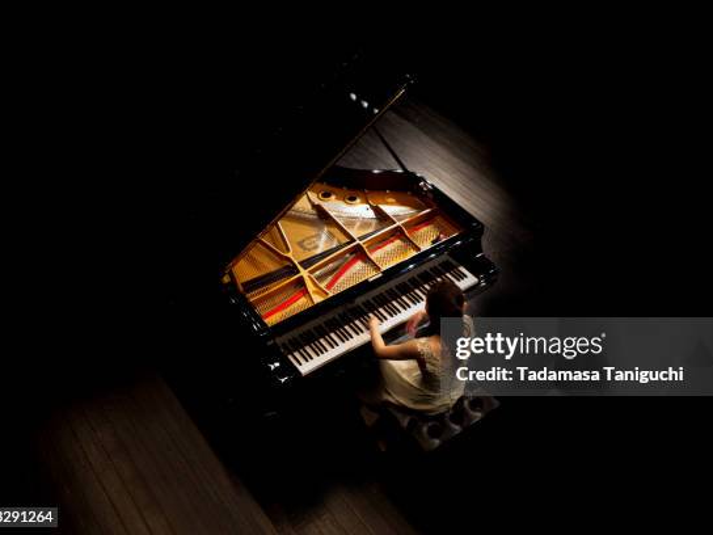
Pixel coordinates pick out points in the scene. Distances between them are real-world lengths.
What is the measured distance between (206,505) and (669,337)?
3402 millimetres

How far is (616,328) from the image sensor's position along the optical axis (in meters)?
3.99

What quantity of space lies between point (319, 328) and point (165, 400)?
47.8 inches

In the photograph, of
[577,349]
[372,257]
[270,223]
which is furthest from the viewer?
[577,349]

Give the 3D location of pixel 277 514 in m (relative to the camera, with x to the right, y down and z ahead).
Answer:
(-0.44, 1.37, 2.96)

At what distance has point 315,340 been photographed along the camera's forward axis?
9.69 ft

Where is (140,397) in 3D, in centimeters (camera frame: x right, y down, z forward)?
(-137, 83, 344)

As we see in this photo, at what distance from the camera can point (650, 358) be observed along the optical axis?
3769 millimetres

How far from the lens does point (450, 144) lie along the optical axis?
5449 millimetres

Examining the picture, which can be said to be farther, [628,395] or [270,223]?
[628,395]

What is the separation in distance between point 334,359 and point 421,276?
0.76m

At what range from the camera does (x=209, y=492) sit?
3074 millimetres

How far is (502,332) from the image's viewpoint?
3920 millimetres

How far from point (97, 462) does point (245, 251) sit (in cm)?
161

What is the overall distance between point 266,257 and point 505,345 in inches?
72.8

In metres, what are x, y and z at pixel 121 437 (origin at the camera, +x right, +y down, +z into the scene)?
(-1.42, 1.03, 3.27)

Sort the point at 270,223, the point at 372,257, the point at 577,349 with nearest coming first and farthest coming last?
the point at 270,223 < the point at 372,257 < the point at 577,349

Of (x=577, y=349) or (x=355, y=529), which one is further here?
(x=577, y=349)

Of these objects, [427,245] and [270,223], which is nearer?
[270,223]

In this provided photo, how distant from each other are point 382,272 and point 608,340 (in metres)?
1.99

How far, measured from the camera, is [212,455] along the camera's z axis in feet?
10.5

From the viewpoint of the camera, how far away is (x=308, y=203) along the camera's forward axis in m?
3.42

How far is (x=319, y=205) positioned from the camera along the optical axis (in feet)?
11.0
